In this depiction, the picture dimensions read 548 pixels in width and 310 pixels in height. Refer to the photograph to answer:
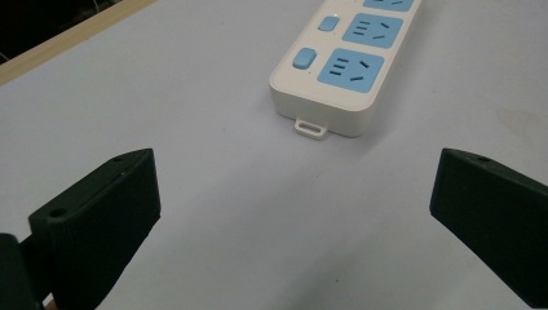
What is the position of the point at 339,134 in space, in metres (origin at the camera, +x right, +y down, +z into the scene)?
(0.044, -0.014, 0.191)

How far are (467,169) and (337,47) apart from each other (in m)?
0.141

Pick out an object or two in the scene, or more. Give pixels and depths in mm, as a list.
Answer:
- power strip (339, 61): 186 mm

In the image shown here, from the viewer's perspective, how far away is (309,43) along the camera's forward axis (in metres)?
0.202

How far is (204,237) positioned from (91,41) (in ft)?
0.911

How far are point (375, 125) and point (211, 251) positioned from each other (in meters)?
0.133

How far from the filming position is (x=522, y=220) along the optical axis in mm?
67

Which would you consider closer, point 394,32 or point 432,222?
point 432,222

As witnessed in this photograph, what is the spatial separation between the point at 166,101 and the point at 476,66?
9.51 inches

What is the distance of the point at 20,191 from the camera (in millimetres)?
213

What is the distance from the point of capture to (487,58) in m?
0.201

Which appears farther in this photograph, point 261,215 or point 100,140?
point 100,140

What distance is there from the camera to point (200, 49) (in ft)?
0.882

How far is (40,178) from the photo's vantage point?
217 millimetres

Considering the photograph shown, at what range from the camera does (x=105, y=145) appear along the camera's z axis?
0.224 m

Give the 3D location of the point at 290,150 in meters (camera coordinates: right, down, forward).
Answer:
(0.011, -0.003, 0.192)

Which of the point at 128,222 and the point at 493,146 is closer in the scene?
the point at 128,222

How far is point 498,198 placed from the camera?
0.072 metres
